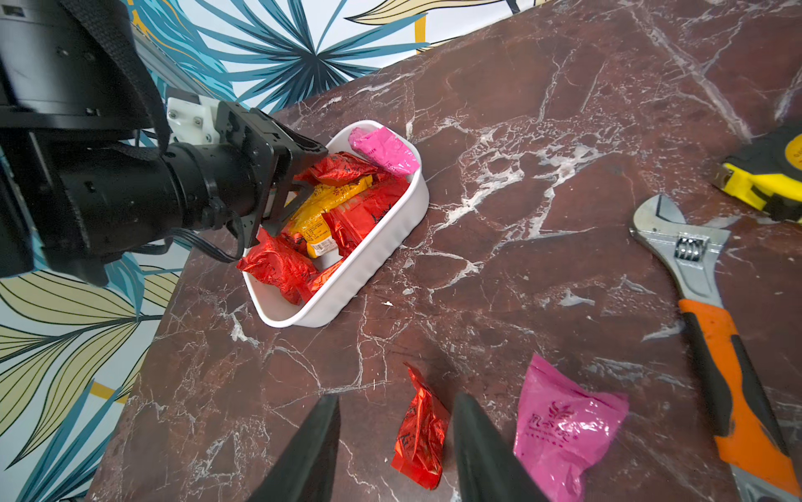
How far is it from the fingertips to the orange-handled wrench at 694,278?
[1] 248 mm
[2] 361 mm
[1] 248 mm
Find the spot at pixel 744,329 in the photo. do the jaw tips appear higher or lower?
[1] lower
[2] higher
[1] lower
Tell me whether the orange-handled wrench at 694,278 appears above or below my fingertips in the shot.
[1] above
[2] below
[1] above
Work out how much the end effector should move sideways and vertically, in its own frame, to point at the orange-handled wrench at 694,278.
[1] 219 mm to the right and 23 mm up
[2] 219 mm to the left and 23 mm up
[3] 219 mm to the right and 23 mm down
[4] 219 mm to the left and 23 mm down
[3] 219 mm to the right and 23 mm down
